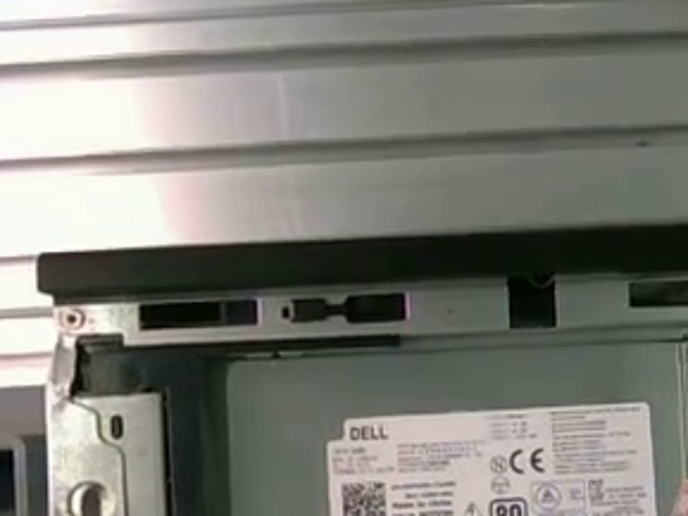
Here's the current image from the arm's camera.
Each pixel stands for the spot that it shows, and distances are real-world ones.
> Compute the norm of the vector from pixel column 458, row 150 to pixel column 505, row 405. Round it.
~19 centimetres
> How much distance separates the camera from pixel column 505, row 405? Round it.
That's 22 centimetres.
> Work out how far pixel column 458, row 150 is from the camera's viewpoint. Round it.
Pixel column 458, row 150 sits about 39 centimetres away.
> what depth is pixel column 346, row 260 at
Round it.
Pixel column 346, row 260 sits about 21 centimetres away.
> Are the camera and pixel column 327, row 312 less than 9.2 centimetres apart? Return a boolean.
False
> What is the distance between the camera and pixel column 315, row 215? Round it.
Somewhere near 39 centimetres.
